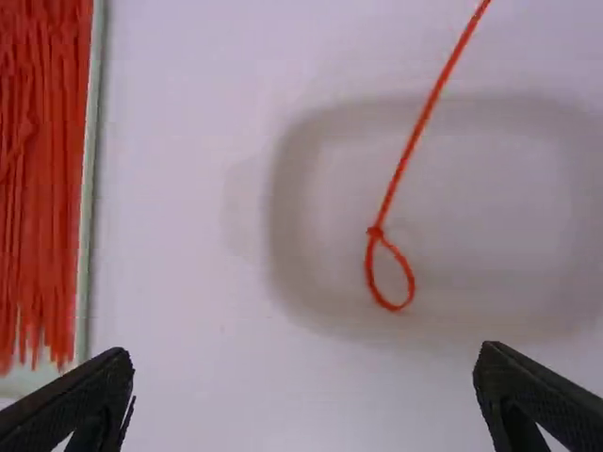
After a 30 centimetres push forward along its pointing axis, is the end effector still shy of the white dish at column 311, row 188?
no
